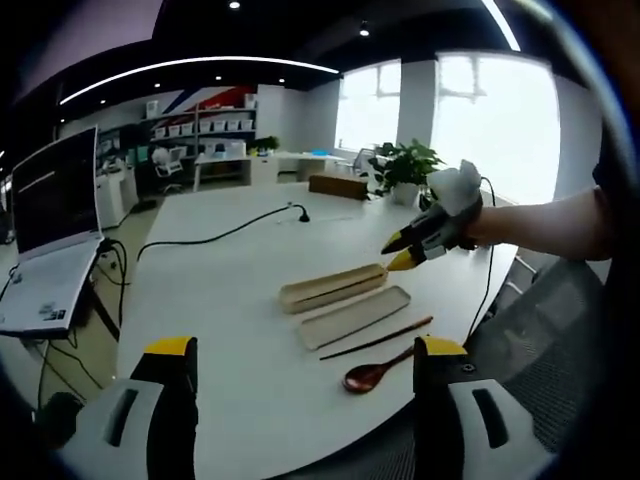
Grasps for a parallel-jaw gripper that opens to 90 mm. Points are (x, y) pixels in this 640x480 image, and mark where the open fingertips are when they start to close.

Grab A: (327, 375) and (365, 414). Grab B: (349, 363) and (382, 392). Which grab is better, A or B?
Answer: B

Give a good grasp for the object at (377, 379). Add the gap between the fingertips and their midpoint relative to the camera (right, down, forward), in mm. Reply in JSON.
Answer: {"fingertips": [[345, 358], [385, 398]], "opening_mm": 85, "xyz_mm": [69, 185, 241]}

